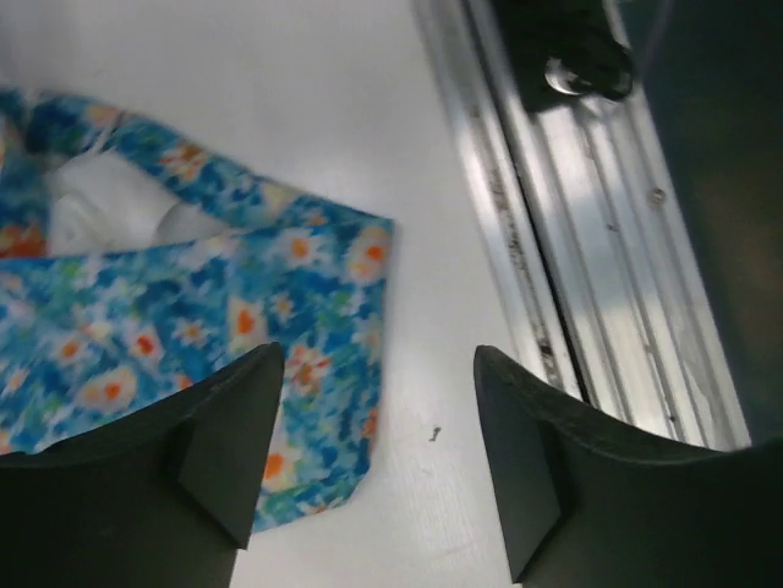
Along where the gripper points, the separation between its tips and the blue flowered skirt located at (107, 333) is 9.1 centimeters.
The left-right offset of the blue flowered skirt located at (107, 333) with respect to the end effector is 17.5 centimeters left.
